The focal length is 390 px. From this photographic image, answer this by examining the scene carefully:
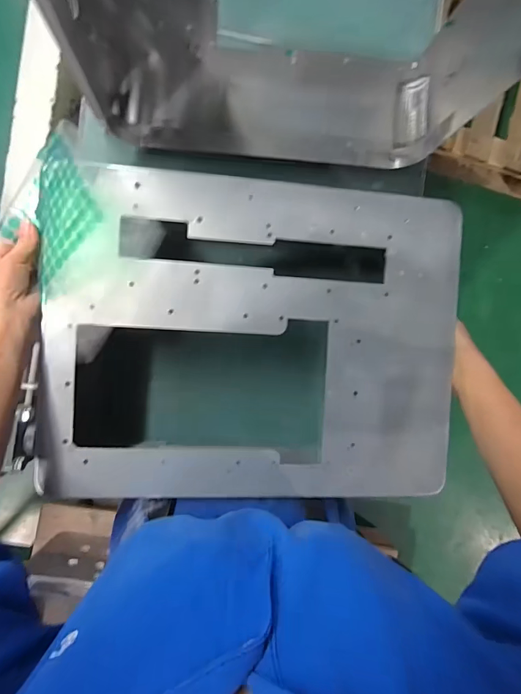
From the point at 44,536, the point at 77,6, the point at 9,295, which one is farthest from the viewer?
the point at 44,536

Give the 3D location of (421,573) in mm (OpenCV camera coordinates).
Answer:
(562, 791, 1361)

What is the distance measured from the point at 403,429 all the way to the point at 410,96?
49.4 cm

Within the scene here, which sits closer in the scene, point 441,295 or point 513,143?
point 441,295

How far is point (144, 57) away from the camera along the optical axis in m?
0.53

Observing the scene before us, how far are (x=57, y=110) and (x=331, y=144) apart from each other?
0.38 meters

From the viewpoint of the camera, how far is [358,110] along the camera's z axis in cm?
55.3

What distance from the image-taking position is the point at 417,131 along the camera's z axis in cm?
57.1

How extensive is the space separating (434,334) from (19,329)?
43.8cm

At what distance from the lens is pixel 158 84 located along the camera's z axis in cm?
53.8

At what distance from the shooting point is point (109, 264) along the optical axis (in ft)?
1.33

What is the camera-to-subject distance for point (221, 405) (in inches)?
20.95

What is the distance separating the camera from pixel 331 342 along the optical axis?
1.444 ft

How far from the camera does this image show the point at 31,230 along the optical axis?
0.40 meters

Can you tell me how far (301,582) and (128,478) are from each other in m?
0.24

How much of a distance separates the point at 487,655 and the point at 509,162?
1426 millimetres

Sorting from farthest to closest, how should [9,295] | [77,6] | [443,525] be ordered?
[443,525] > [77,6] > [9,295]

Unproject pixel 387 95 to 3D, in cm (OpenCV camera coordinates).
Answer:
(18.4, -36.3, 56.2)

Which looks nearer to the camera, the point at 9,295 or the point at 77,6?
the point at 9,295

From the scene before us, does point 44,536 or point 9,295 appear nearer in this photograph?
point 9,295

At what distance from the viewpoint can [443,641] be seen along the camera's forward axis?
0.745ft

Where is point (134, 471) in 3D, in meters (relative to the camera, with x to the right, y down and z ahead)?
(-0.135, 0.133, 0.417)

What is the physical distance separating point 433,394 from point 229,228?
11.87 inches
